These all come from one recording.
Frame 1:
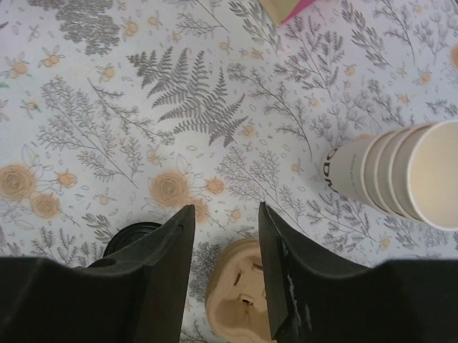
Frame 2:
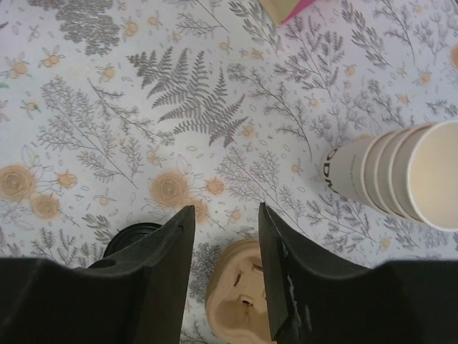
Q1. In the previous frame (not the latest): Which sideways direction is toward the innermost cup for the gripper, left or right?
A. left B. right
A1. B

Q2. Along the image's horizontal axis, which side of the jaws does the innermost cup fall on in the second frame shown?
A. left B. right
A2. B

